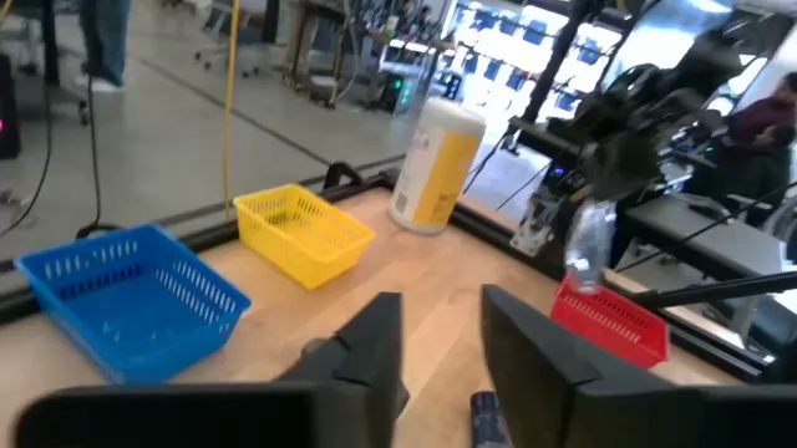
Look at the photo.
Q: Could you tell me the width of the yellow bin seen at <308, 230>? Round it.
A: roughly 16 cm
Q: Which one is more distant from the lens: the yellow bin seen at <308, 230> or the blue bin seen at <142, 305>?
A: the yellow bin
